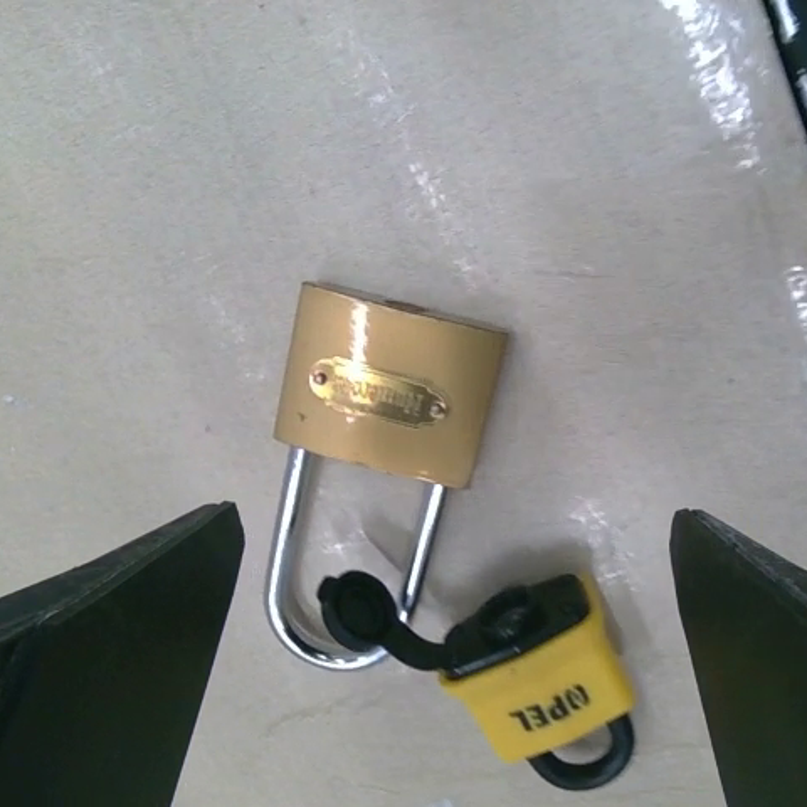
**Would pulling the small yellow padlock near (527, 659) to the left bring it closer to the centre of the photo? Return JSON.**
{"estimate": "yes"}

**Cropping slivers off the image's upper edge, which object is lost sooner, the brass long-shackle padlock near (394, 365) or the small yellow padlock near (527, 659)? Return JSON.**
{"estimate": "the brass long-shackle padlock"}

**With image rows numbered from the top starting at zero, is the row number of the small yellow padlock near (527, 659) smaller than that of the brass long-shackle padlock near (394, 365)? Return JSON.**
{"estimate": "no"}

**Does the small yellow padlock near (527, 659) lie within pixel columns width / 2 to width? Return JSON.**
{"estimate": "yes"}

